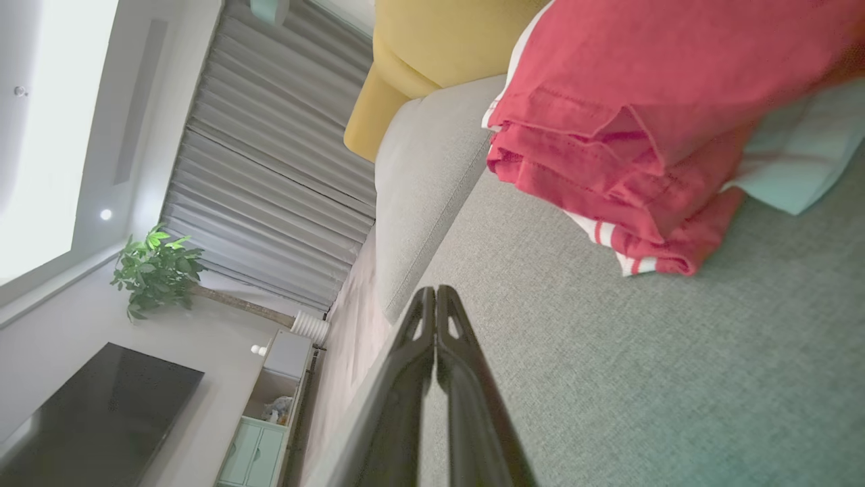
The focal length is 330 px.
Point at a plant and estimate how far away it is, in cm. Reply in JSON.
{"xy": [158, 270], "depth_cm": 285.2}
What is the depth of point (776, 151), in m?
0.112
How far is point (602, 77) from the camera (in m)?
0.124
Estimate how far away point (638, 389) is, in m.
0.133
